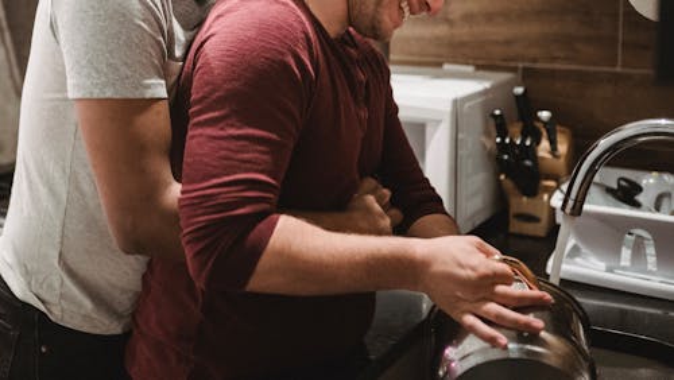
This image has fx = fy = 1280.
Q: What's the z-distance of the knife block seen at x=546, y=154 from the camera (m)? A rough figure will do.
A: 2.36
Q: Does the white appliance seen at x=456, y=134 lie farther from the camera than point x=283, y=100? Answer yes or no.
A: yes
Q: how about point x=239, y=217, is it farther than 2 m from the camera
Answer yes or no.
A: no
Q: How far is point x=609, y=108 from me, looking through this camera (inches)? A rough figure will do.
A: 98
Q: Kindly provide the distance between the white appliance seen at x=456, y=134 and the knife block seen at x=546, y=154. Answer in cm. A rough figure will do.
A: 20
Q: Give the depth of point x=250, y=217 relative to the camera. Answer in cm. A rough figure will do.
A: 142
